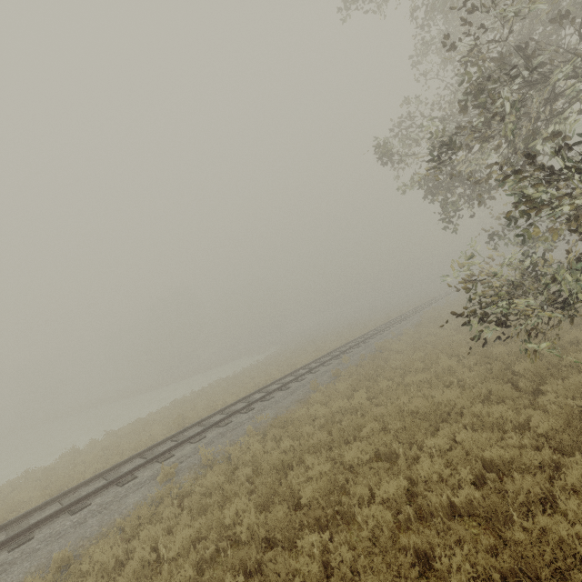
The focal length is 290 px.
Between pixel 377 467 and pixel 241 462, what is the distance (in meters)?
4.23

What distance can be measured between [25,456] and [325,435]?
33812 millimetres

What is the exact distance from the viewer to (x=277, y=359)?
2816cm

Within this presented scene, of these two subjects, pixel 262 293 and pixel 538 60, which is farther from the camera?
pixel 262 293

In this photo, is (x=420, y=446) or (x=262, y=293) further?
(x=262, y=293)

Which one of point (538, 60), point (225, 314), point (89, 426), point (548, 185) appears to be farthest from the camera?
point (225, 314)

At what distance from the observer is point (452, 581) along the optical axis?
131 inches

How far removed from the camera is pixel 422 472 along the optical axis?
16.9 feet

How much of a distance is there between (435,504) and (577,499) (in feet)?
6.09

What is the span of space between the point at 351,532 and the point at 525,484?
2.89 m

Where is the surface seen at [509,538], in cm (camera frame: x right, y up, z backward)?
(289, -327, -384)

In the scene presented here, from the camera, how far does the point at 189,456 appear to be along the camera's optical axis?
9773mm

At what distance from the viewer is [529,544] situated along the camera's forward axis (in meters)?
3.46

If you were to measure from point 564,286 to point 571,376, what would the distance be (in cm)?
390

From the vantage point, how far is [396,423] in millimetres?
7930

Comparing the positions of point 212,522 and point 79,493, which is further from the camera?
point 79,493

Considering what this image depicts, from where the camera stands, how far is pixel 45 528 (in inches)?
297

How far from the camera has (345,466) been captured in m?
6.87

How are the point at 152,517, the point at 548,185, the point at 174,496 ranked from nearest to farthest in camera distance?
the point at 548,185, the point at 152,517, the point at 174,496

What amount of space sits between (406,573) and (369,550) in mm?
778
